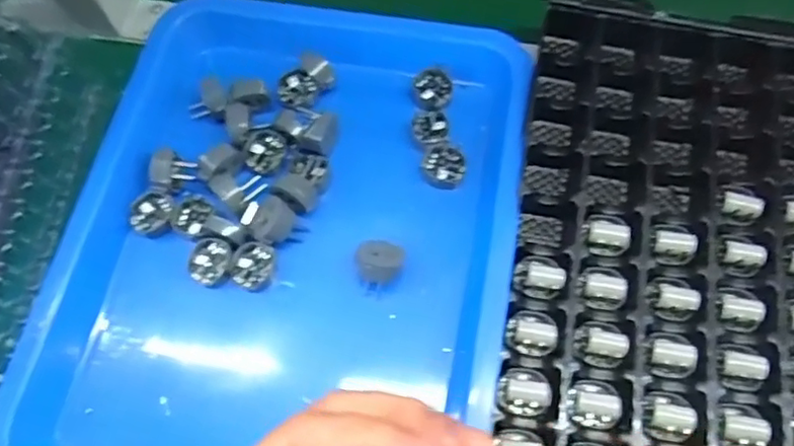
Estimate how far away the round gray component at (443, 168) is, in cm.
40.8
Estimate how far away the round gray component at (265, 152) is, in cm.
41.2
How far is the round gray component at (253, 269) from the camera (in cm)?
38.5
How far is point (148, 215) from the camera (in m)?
0.39
